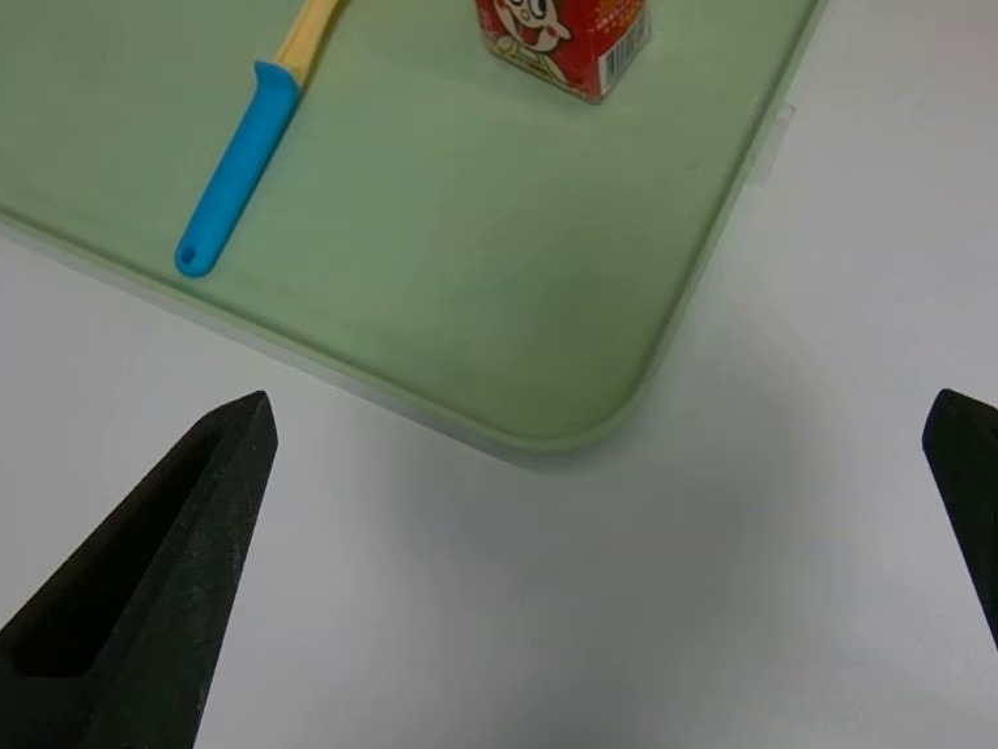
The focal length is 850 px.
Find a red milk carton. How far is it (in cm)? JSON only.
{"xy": [566, 26], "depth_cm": 25.1}
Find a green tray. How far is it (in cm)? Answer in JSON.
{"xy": [473, 235], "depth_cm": 27.8}
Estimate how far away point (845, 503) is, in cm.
24.1
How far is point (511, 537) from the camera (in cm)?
25.6
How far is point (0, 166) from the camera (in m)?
0.319
